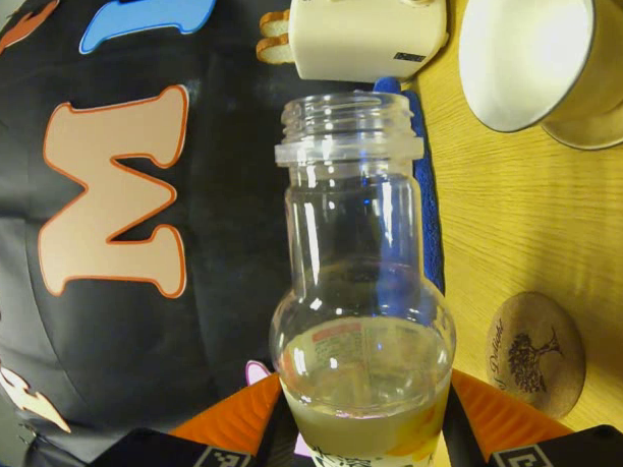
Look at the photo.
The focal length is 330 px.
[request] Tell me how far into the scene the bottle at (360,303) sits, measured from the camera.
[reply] approximately 8.2 centimeters
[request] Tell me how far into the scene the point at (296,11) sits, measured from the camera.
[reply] approximately 22.1 centimeters
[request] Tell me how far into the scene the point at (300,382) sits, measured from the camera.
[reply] approximately 8.7 centimeters
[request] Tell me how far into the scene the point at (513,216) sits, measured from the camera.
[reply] approximately 18.5 centimeters
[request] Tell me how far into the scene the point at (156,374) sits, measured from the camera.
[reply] approximately 50.9 centimeters
